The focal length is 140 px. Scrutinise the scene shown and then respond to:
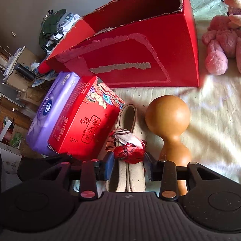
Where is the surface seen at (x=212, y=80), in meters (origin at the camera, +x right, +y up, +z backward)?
(0.147, 0.065, -0.180)

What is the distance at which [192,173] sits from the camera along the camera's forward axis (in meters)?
0.07

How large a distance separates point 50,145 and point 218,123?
250mm

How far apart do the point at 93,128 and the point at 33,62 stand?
49.09 inches

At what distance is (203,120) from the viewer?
0.17m

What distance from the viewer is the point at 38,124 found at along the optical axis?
209mm

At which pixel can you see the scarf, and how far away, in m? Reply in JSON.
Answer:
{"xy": [129, 151], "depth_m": 0.135}

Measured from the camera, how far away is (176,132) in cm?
15.1

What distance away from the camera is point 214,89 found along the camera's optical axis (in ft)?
0.57

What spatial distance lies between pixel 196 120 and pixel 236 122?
6.1cm

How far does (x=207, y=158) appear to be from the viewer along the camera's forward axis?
0.485ft

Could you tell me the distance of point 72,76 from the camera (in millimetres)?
217

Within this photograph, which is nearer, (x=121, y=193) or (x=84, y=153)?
(x=121, y=193)

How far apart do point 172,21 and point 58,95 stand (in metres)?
0.20

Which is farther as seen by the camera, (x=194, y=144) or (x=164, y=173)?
(x=194, y=144)

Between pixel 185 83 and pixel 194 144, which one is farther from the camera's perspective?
pixel 185 83

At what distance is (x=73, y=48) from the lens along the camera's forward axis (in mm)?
194

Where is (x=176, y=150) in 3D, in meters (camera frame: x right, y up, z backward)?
(0.061, -0.032, -0.138)
